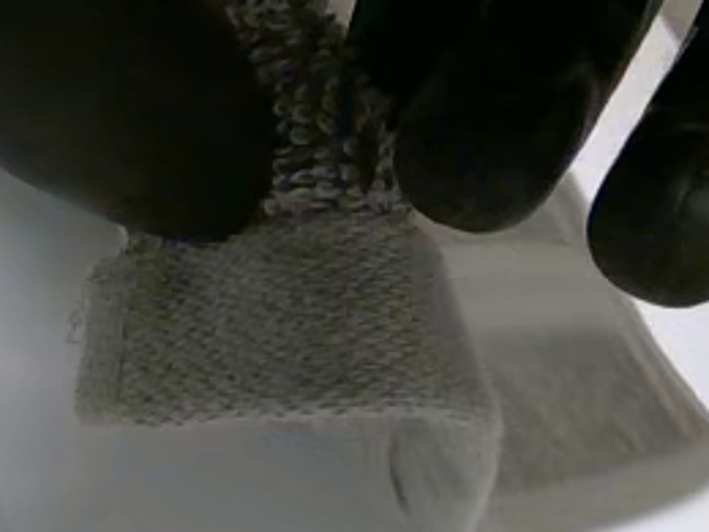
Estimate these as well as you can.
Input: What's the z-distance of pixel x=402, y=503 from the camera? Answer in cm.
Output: 29.8 centimeters
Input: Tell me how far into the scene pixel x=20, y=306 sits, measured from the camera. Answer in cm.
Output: 25.3 centimeters
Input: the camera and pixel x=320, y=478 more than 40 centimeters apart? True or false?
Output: false
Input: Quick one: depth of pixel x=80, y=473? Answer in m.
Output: 0.238 meters
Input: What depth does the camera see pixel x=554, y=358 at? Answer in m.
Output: 0.383 meters
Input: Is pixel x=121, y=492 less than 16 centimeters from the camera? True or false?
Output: false
